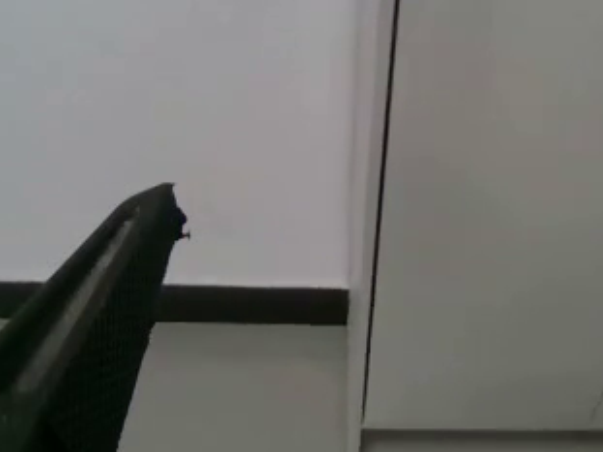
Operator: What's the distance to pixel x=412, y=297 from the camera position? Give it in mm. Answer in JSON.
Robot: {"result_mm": 416}
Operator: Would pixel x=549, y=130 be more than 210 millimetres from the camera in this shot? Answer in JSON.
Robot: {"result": true}
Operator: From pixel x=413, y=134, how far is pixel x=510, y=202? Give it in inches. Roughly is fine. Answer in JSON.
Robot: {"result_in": 3}
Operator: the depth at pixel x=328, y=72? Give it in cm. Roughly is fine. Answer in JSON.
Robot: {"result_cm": 55}
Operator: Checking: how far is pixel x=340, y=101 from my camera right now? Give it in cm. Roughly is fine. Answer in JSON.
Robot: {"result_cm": 56}
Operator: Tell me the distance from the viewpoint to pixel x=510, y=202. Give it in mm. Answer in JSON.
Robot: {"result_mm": 365}
